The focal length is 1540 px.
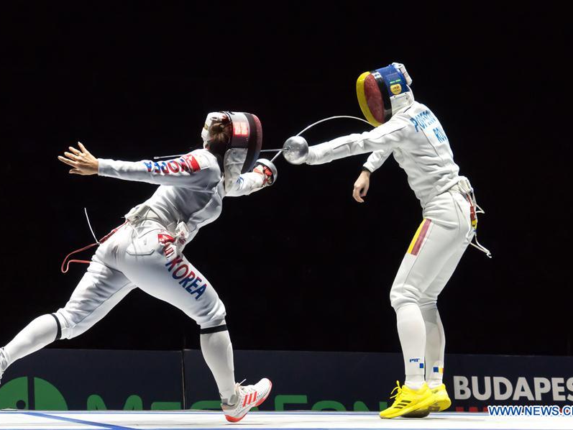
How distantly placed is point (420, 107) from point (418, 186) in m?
0.33

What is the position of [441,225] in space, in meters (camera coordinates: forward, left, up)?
(5.68, -0.57, -0.04)

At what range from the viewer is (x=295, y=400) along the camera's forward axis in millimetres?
8297

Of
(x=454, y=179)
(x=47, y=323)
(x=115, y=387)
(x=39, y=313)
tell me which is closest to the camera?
(x=47, y=323)

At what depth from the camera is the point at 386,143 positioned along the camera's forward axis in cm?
574

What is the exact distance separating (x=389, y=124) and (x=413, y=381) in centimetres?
102

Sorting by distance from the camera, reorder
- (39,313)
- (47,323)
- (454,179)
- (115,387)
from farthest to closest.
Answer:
1. (39,313)
2. (115,387)
3. (454,179)
4. (47,323)

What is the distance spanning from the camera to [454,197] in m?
5.76

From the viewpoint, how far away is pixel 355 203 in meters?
11.0

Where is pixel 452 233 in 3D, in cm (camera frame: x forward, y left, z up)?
(566, -61, -7)

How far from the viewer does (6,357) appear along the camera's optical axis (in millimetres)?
4808

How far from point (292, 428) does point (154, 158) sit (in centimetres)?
116

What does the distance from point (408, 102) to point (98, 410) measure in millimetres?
2531

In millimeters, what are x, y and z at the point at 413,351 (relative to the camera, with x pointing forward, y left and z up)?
(5428, -449, -484)

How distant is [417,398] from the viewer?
5374 mm

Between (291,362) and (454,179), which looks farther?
(291,362)

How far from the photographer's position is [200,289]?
490 cm

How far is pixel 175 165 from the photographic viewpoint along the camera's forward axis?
476 centimetres

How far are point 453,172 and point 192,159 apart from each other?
55.0 inches

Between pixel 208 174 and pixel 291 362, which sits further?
pixel 291 362

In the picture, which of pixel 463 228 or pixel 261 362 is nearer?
pixel 463 228

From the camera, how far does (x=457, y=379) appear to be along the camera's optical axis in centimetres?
859

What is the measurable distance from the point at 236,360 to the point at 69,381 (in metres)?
0.97
